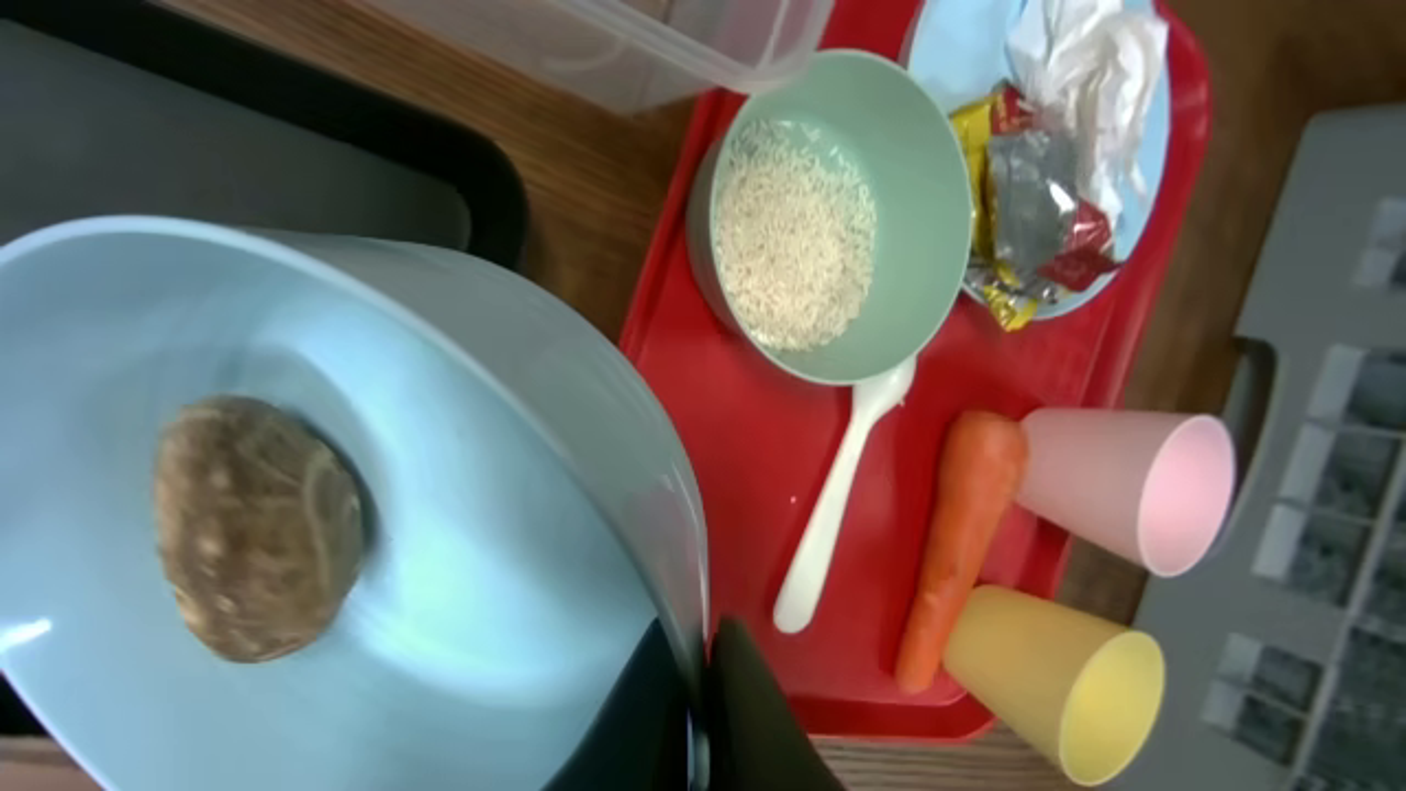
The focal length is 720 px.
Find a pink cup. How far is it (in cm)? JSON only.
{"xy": [1130, 473], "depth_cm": 31.4}
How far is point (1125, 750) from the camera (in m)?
0.338
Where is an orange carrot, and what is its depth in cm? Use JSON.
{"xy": [983, 451], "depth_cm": 33.4}
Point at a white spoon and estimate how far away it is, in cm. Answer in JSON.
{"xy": [807, 583], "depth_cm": 32.8}
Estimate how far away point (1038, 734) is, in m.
0.326
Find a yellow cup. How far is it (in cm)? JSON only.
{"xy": [1062, 669], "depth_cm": 31.8}
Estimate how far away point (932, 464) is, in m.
0.363
